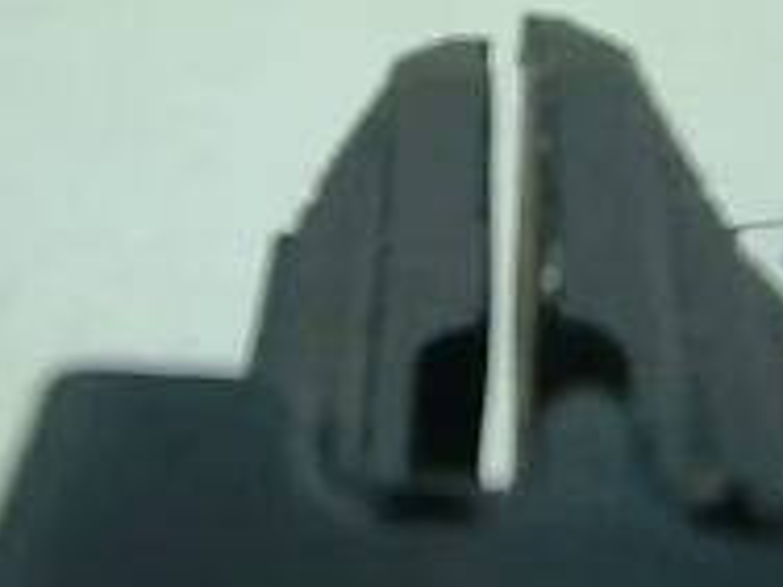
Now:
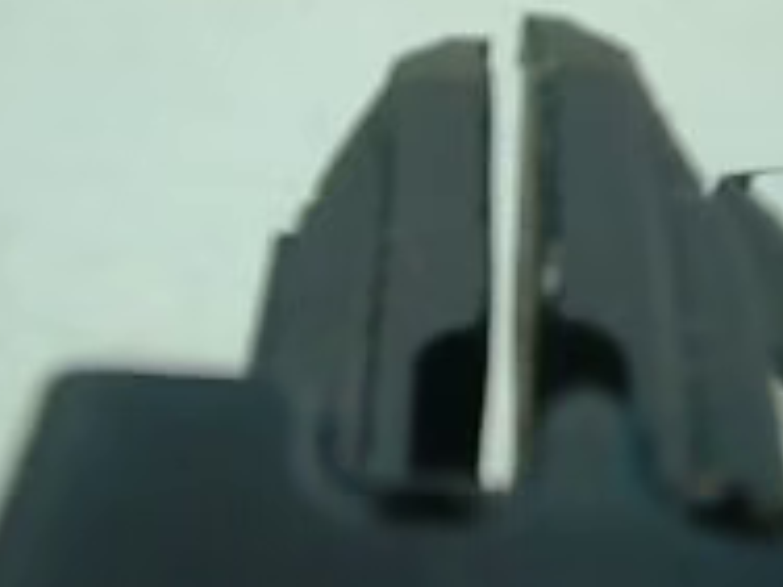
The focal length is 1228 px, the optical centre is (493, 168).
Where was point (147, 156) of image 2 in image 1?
[144, 217]
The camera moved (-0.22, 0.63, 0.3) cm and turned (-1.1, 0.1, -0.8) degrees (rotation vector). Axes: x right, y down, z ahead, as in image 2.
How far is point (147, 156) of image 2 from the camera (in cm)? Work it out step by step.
Match in image 1: (144, 217)
Lens distortion: small
With the camera's turn undone = (144, 217) rotated by (1.1, -0.1, 0.8) degrees = (141, 189)
Shift in y = 189 - 156 = 33 px
Pixels from centre = 189 - 168 = 21 px
Depth = (focal length * move down - pixels from centre * move ahead) / shift = (1228 * 0.63 - 21 * 0.3) / 33 = (773.64 - 6.3) / 33 = 767.34 / 33 = 23.3 cm
